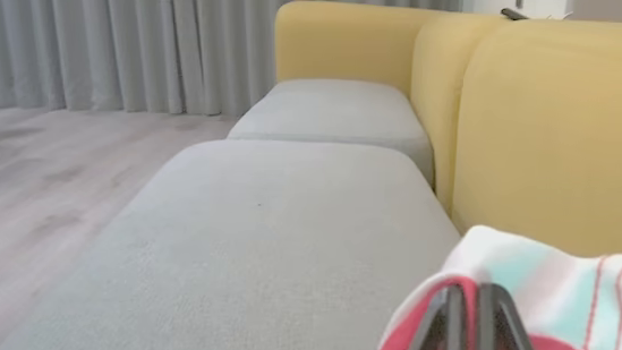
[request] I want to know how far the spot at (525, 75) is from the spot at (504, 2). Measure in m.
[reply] approx 1.51 m
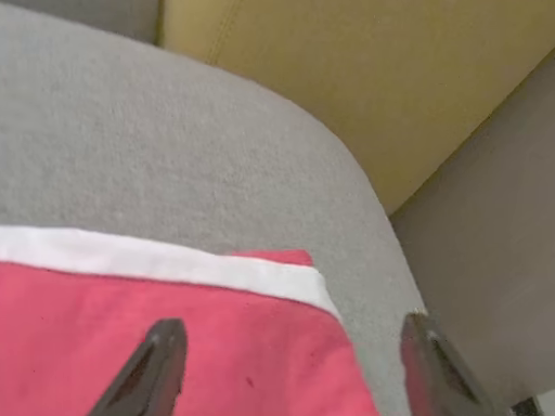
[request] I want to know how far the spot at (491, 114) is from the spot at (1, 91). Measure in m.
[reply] approx 0.44 m
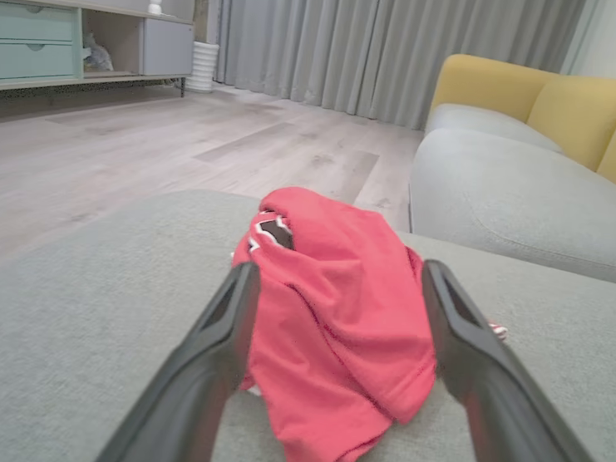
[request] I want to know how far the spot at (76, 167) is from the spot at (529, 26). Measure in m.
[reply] approx 3.36 m
